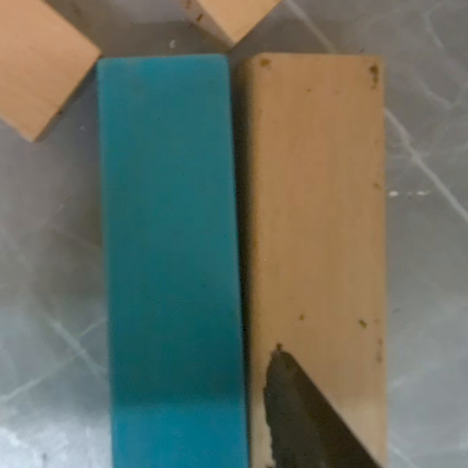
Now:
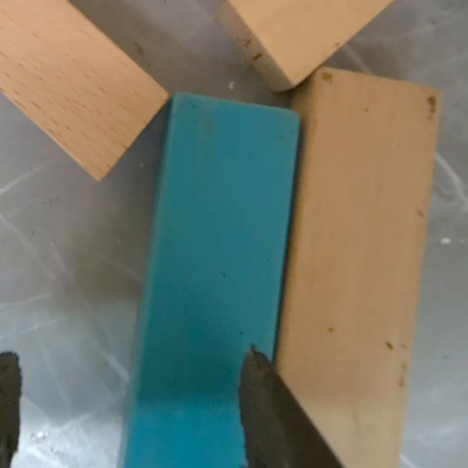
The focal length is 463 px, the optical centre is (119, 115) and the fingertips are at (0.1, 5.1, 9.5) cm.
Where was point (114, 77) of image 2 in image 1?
[43, 35]
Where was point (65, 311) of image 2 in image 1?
[8, 278]
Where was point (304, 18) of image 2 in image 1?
out of view
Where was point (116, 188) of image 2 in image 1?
[57, 152]
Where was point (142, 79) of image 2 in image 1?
[72, 36]
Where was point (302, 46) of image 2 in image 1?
[241, 3]
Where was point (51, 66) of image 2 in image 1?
out of view
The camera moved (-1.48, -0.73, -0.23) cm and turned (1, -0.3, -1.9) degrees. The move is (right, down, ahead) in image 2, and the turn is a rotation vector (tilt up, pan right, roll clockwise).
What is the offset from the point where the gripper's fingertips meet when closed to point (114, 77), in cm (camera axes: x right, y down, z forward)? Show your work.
Match in image 1: (43, 35)
Lens distortion: small
Corrected for the turn = (43, 35) rotated by (-1, 0.3, 1.9) degrees = (48, 41)
Parallax in x = 48 − 114 = -66 px
Pixels from centre = 48 − 119 = -71 px
Depth = (focal length × move right − pixels from centre × move ahead) ÷ parallax = (463 × (-1.48) − (-71) × (-0.23)) ÷ (-66) = (-685.24 − 16.33) ÷ (-66) = -701.57 ÷ (-66) = 10.6 cm
Right of the camera = (x − centre x) × depth ÷ focal length = (114 − 119) × 10.6 ÷ 463 = -0.1 cm
Down from the camera = (y − centre y) × depth ÷ focal length = (77 − 115) × 10.6 ÷ 463 = -0.9 cm
From the fingertips = (right, down, depth) − fingertips = (-0.1, -0.9, 10.6) − (0.1, 5.1, 9.5) = (-0.2, -6.0, 1.1) cm
Would closing now pinch that exact spot? no
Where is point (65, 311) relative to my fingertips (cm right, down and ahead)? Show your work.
Match in image 1: (8, 278)
Lens distortion: small
Corrected for the turn = (8, 278) rotated by (-1, 0.3, 1.9) degrees = (4, 283)
Parallax in x = 4 − 65 = -61 px
Pixels from centre = 4 − 119 = -115 px
Depth = (focal length × move right − pixels from centre × move ahead) ÷ parallax = (463 × (-1.48) − (-115) × (-0.23)) ÷ (-61) = (-685.24 − 26.45) ÷ (-61) = -711.69 ÷ (-61) = 11.7 cm
Right of the camera ≈ -1.4 cm
Down from the camera ≈ 4.6 cm
From the fingertips = (right, down, depth) − fingertips = (-1.4, 4.6, 11.7) − (0.1, 5.1, 9.5) = (-1.5, -0.5, 2.2) cm
Would closing now pinch that exact spot? no
